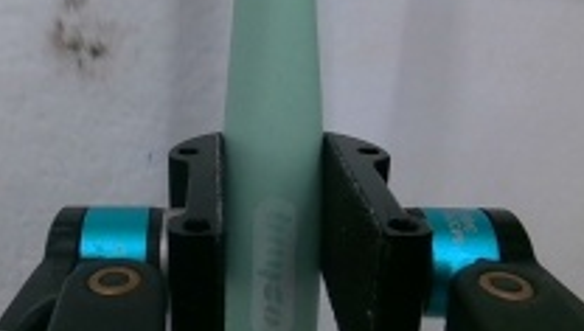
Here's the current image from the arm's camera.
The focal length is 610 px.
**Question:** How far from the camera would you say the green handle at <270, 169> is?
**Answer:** roughly 10.9 centimeters

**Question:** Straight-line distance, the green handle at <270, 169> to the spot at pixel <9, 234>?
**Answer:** roughly 7.7 centimeters

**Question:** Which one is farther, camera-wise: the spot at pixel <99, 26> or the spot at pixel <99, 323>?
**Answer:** the spot at pixel <99, 26>

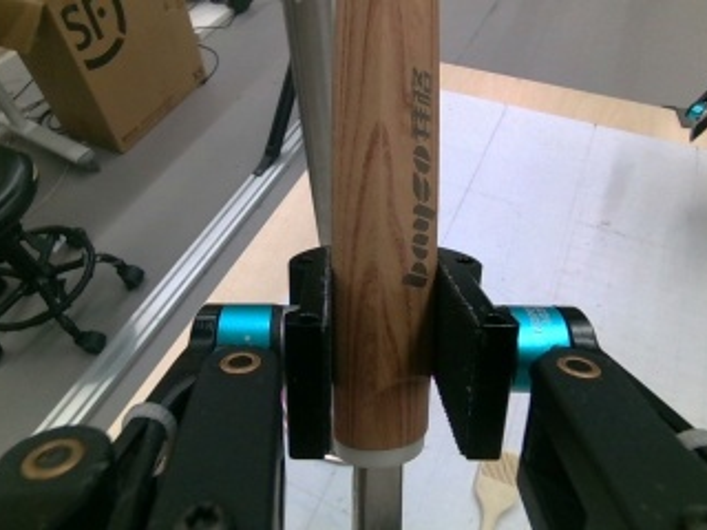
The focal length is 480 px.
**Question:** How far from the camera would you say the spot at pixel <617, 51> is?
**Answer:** roughly 188.0 centimeters

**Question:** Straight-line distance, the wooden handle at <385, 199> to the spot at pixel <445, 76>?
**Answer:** roughly 78.6 centimeters

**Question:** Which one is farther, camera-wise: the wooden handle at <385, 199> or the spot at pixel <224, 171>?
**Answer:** the spot at pixel <224, 171>

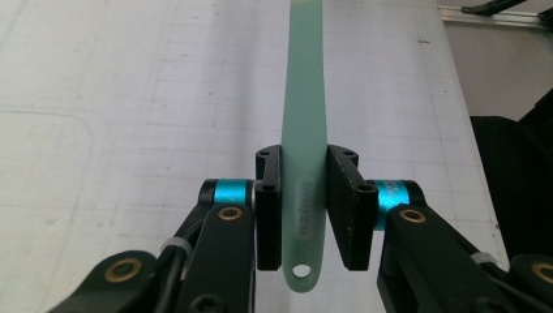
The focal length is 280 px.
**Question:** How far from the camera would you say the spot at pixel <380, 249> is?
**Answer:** roughly 17.7 centimeters

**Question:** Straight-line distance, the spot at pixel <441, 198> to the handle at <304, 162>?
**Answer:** roughly 12.9 centimeters

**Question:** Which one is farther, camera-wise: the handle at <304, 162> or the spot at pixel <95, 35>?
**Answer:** the spot at pixel <95, 35>

